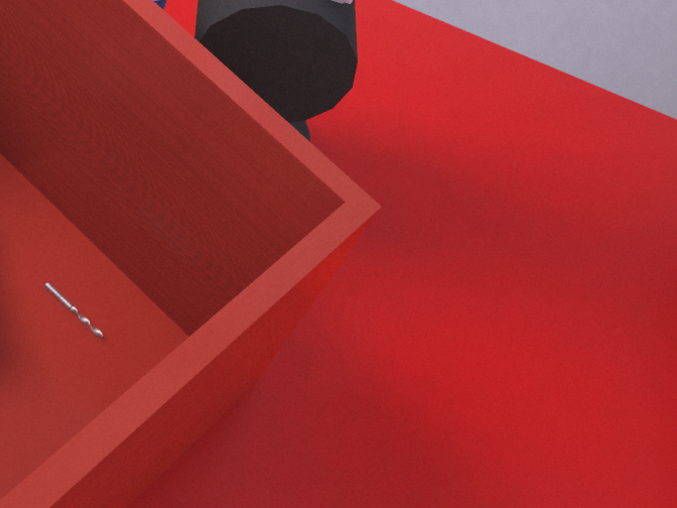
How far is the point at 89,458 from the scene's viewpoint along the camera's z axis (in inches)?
12.86

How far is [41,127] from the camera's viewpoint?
1.890 feet

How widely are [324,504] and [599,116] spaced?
1.720 ft

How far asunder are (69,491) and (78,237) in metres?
0.327

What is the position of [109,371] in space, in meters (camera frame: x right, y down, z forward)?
(-0.151, 0.077, 0.577)

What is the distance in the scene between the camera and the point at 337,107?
0.786 meters

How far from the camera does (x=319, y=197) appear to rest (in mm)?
447

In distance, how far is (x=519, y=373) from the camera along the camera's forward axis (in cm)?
70.4

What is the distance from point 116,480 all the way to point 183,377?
8.1cm

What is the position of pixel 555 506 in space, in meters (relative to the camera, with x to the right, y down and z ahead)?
(0.158, 0.184, 0.652)

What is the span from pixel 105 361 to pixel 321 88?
9.03 inches

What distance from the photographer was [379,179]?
75.8 cm

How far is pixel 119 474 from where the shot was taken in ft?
1.301

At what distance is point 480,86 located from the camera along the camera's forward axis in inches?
34.27

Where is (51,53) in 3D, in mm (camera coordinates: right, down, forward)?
(-171, -120, 521)

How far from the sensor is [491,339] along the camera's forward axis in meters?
0.711
